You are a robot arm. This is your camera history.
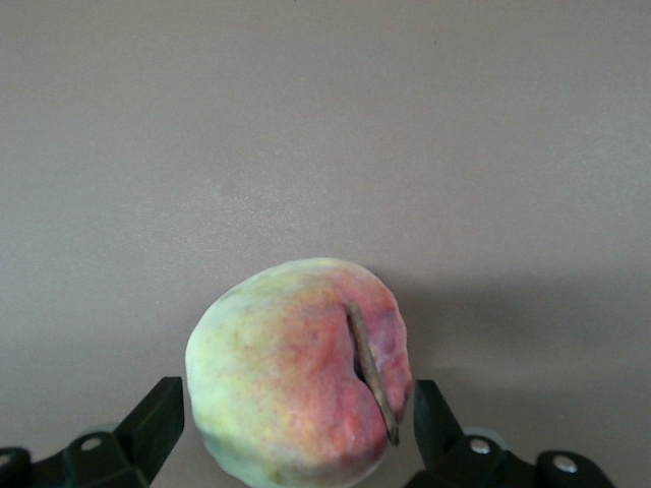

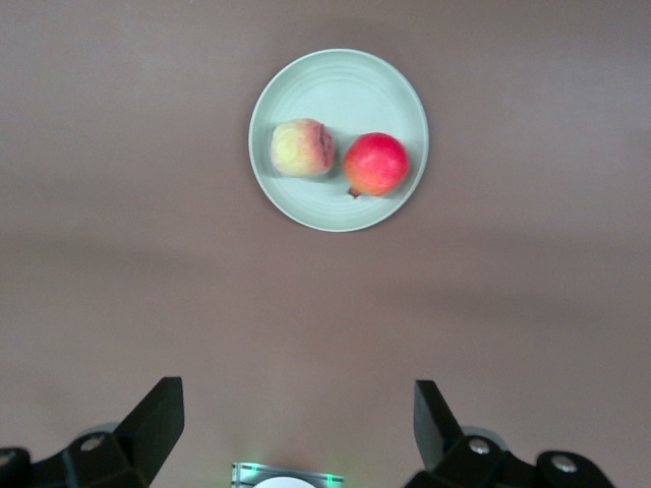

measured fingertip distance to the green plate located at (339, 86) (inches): 16.9
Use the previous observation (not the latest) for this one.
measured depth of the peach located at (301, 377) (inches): 4.2
